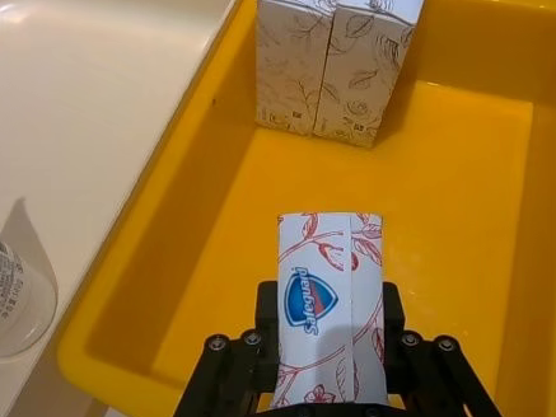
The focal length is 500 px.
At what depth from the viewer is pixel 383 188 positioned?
28.2 cm

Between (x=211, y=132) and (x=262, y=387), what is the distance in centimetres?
13.3

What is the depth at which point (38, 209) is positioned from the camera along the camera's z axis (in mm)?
302

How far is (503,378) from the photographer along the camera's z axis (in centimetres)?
22.0

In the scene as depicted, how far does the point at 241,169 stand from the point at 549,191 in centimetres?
16.2

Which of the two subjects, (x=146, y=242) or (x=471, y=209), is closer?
(x=146, y=242)

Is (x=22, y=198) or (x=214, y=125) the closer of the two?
(x=214, y=125)

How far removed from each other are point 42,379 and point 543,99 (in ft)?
0.933

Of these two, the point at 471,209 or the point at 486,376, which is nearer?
the point at 486,376

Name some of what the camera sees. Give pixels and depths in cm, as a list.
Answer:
- red-marked carton (330,291): 15.7 cm
- small yellow bin (486,188): 27.5 cm

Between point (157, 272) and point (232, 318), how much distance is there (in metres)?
0.050

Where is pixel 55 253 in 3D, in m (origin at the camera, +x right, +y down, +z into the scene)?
(-0.126, 0.025, 0.287)

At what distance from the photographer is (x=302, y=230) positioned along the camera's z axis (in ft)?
0.542

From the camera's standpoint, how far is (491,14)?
10.09 inches

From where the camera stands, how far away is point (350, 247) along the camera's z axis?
162mm

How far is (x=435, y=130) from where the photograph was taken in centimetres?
29.6

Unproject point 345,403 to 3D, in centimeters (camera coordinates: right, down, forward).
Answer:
(1.6, 4.5, 11.6)

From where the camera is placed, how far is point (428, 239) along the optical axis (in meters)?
0.265
